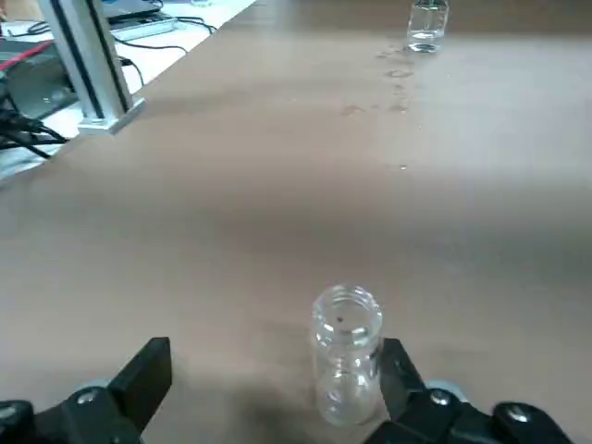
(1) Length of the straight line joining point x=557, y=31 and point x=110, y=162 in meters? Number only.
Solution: 0.780
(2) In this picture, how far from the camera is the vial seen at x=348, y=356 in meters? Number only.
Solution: 0.148
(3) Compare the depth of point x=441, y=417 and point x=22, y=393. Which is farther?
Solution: point x=22, y=393
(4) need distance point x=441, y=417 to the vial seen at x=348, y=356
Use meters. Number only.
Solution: 0.062
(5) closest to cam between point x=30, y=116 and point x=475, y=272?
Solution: point x=475, y=272
